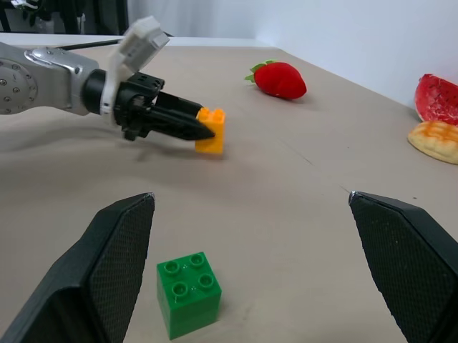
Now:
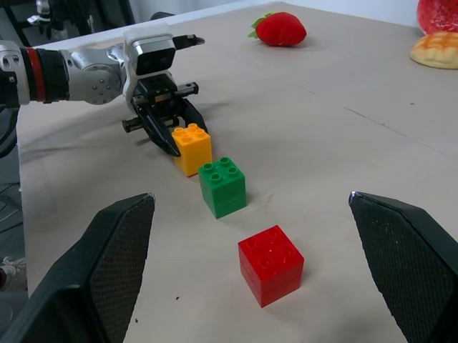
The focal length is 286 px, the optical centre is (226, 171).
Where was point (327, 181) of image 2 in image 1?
[322, 298]
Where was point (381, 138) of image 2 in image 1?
hidden
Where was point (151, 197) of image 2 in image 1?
on the gripper
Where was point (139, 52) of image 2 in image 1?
moved
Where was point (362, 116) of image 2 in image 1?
hidden
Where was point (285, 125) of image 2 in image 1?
[275, 200]
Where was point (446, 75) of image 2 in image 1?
[445, 170]
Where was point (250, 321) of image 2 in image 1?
out of view
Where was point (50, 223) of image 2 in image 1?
out of view
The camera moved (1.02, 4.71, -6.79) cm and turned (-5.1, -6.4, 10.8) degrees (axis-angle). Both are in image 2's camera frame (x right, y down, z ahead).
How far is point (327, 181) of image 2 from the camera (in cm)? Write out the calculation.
In image 1: (322, 298)
Lens distortion: small
Without the rotation = (322, 298) rotated by (5.1, 6.4, -10.8) degrees = (376, 251)
Disparity in y = 251 − 181 = 70 px
Pixels from centre = 251 − 171 = 80 px
Depth = (focal length × move down − pixels from centre × move ahead) / disparity = (286 × 4.71 − 80 × (-6.79)) / 70 = (1347.06 − (-543.2)) / 70 = 1890.26 / 70 = 27.0 cm
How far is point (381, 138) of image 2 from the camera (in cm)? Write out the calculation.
In image 1: hidden, so can't triangulate
Depth ≈ 30.7 cm
